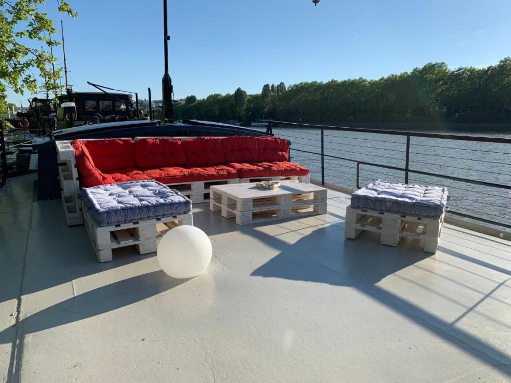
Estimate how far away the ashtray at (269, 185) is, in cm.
437.9
